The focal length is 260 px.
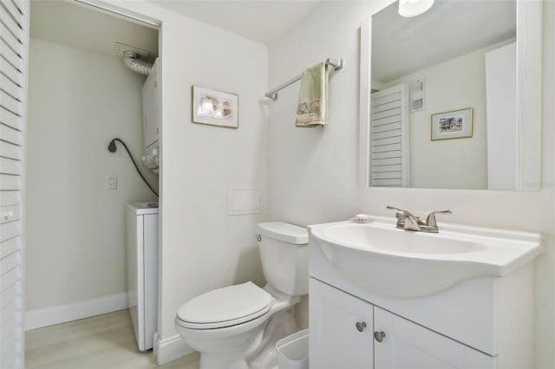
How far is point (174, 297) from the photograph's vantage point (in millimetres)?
1622

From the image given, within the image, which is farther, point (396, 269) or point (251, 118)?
point (251, 118)

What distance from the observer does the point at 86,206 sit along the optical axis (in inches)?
83.2

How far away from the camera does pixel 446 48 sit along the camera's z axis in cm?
104

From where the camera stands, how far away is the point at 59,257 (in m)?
2.03

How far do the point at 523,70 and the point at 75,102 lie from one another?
2.72 metres

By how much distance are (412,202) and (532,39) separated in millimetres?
645

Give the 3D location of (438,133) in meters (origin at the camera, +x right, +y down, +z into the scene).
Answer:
(0.65, -0.21, 1.05)

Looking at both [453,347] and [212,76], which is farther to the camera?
[212,76]

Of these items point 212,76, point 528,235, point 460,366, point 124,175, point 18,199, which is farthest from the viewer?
point 124,175

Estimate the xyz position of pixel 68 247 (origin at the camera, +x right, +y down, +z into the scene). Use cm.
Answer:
(-165, 50, 205)

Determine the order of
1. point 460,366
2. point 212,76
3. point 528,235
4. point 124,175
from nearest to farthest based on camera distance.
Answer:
point 460,366 → point 528,235 → point 212,76 → point 124,175

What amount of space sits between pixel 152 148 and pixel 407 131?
66.3 inches

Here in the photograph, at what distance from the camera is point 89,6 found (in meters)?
1.43

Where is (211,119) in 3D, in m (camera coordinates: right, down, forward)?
(-0.45, -0.44, 1.75)

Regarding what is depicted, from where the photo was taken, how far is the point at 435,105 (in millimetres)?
1062

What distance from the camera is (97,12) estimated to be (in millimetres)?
1617

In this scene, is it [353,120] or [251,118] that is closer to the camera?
[353,120]

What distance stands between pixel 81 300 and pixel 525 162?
2861mm

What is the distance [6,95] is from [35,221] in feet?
4.41

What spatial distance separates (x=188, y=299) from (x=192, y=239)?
0.38m

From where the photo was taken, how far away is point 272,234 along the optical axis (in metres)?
1.50

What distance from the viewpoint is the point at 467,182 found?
954 millimetres
